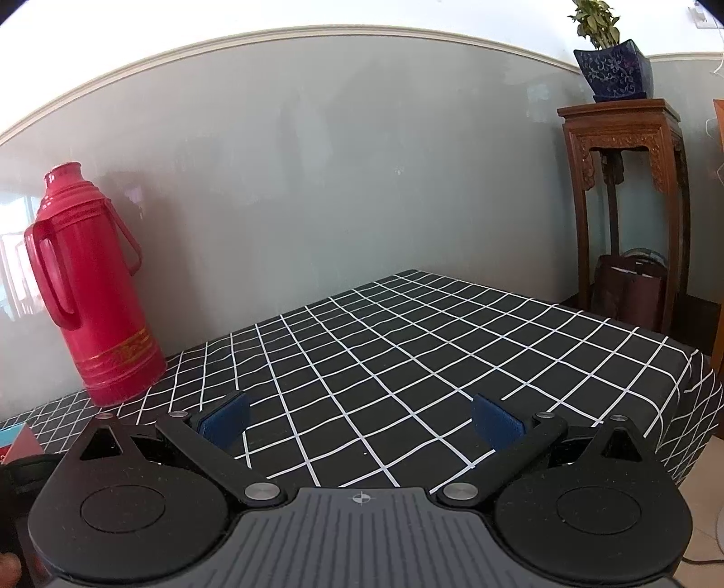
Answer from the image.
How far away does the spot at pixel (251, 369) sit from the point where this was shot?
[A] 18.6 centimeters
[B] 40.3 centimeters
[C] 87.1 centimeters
[B]

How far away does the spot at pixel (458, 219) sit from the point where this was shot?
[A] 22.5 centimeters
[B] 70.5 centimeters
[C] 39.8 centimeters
[B]

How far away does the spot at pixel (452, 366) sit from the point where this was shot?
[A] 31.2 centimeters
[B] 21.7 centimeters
[A]

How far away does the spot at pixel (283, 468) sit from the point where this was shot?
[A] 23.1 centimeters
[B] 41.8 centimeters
[A]

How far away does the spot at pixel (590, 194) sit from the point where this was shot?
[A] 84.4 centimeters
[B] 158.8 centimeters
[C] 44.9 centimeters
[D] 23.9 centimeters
[A]

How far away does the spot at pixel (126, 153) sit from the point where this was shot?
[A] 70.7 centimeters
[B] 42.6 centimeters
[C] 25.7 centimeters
[B]

